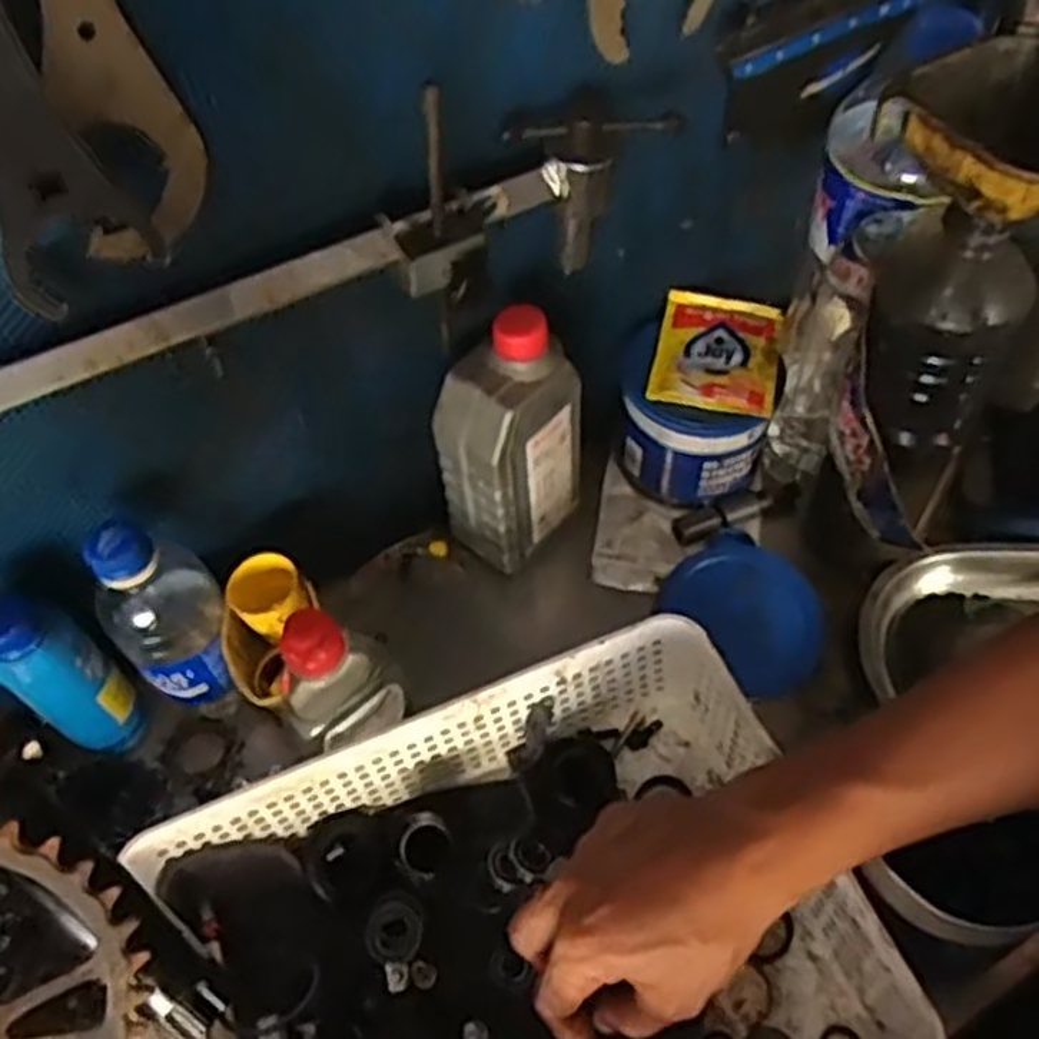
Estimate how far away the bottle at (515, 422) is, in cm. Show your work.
Edges: (509, 306), (509, 574)
Actual size ≈ 16.6 cm
Size in the image = 574 - 306 = 268 px
Focal length ≈ 970 px
Distance from the camera = focal length × actual size / size in the image = 970 × 16.6 / 268 = 60.1 cm
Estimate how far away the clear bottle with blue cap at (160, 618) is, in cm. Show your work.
Edges: (96, 528), (232, 712)
Actual size ≈ 12.9 cm
Size in the image = √((232 - 96)² + (712 - 528)²) = 229 px
Distance from the camera = focal length × actual size / size in the image = 970 × 12.9 / 229 = 54.6 cm
